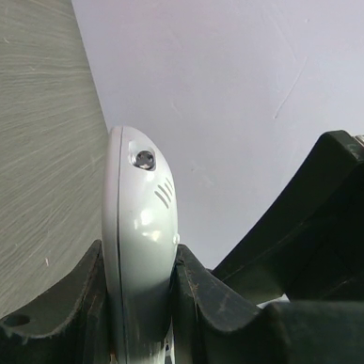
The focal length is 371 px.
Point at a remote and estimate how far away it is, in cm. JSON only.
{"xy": [139, 203], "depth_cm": 9.3}
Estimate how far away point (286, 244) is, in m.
0.158
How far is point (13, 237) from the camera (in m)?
0.327
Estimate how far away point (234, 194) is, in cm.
72.9
